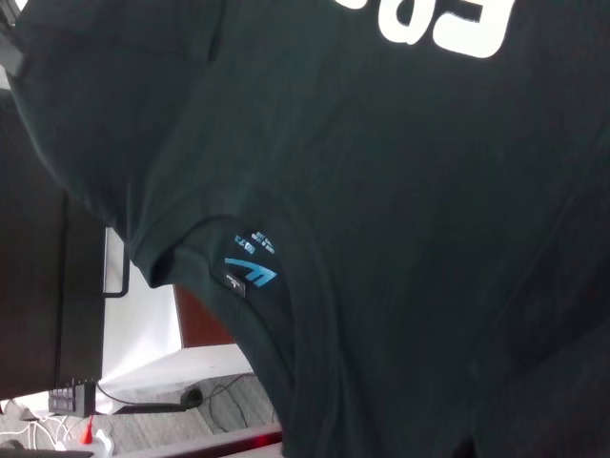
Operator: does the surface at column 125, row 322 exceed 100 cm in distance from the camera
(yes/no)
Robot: No
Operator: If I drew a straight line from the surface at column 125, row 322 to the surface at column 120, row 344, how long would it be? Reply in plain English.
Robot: It's about 3.2 cm.
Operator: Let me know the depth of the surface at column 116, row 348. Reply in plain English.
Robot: The camera is 79.0 cm from the surface at column 116, row 348.
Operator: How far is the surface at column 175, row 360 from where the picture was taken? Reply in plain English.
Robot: The camera is 73.5 cm from the surface at column 175, row 360.
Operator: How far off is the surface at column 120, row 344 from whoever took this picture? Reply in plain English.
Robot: Estimated at 78.3 cm.
